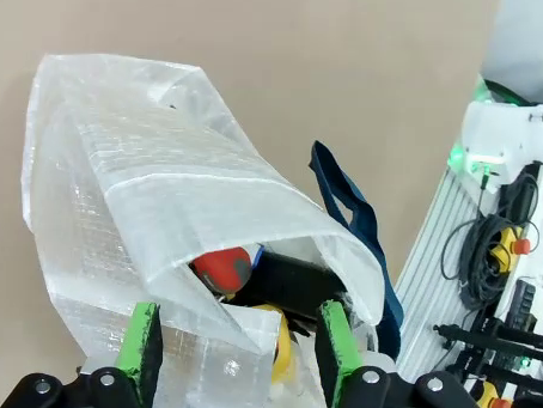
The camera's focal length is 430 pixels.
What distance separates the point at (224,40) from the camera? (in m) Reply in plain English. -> From where the picture was taken, the point at (224,40) is about 0.348m away.
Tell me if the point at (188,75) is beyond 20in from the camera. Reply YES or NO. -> NO
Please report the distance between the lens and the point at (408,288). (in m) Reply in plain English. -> Along the camera's viewing axis, the point at (408,288) is 0.720m out.
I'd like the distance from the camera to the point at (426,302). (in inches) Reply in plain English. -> In this image, the depth of the point at (426,302) is roughly 30.0in.
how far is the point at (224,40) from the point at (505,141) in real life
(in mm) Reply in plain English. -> In the real scene, the point at (505,141) and the point at (224,40) are separated by 564mm, point to point.
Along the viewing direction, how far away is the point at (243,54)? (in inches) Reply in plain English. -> The depth of the point at (243,54) is 14.1in.
